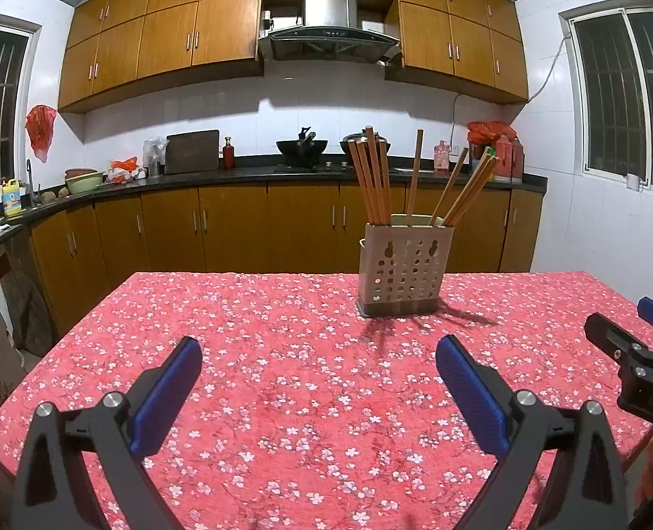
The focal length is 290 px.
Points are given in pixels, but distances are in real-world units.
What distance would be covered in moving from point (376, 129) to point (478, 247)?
3.658 feet

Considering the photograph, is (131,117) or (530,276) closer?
(530,276)

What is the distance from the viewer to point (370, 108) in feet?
6.072

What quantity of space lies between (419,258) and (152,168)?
204.9 centimetres

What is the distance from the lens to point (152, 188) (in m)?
1.344

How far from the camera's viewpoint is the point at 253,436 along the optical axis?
0.221m

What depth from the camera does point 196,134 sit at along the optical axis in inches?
68.30

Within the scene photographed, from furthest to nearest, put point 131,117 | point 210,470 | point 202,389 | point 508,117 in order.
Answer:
point 508,117 → point 131,117 → point 202,389 → point 210,470

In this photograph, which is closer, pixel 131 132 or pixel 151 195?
pixel 151 195

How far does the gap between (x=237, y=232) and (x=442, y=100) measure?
6.052 feet

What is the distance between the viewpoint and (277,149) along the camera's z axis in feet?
6.206

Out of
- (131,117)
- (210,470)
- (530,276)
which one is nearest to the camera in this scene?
(210,470)

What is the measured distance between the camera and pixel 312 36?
4.136 feet

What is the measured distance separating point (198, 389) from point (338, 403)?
0.152 m

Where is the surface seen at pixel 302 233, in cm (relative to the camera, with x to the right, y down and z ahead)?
(-13.0, -17.1, 154.8)

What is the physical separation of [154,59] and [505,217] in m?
2.561

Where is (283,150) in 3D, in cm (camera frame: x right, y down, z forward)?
(-26.1, -69.4, 162.1)

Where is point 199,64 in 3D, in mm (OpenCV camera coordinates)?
(-769, -1224, 1288)

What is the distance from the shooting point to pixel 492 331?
1.242 feet

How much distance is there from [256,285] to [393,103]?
6.338 feet

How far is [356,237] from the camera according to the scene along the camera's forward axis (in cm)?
159.2

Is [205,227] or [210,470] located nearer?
[210,470]

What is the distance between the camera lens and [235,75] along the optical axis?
1.591 m
